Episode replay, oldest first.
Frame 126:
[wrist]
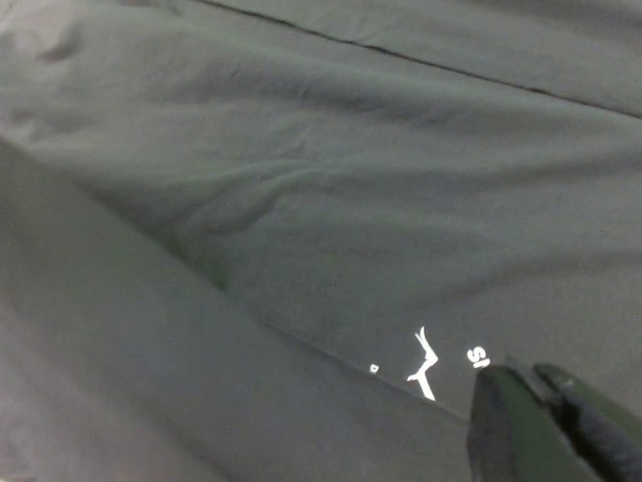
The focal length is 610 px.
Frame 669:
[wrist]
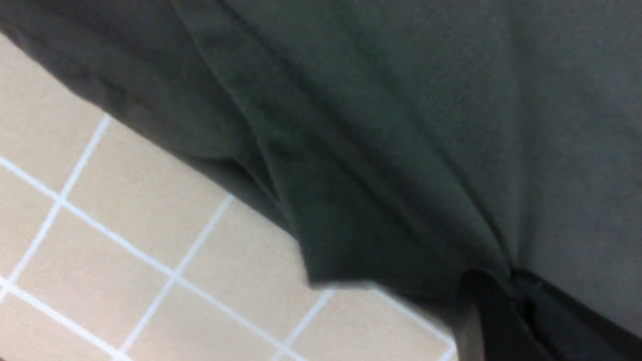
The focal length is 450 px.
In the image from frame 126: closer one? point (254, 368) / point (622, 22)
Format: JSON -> {"estimate": "point (254, 368)"}
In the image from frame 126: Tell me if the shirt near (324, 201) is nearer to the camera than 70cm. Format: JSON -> {"estimate": true}
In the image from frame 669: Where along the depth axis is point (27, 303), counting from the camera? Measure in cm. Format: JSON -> {"estimate_cm": 17.8}
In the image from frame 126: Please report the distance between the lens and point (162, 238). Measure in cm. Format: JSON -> {"estimate_cm": 39.3}
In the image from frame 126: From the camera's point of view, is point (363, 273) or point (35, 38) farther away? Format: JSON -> {"estimate": "point (35, 38)"}
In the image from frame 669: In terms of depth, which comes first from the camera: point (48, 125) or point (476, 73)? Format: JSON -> {"estimate": "point (476, 73)"}
